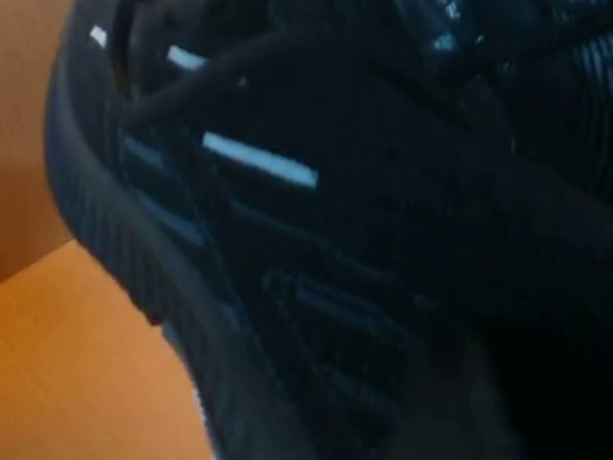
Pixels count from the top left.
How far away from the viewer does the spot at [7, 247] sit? 15.8 in.
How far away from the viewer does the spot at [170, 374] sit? 14.9 in.
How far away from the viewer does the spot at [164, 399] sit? 14.6 in.
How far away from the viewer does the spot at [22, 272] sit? 16.3 in.
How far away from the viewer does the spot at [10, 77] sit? 14.0 in.
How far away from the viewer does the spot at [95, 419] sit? 14.5 in.
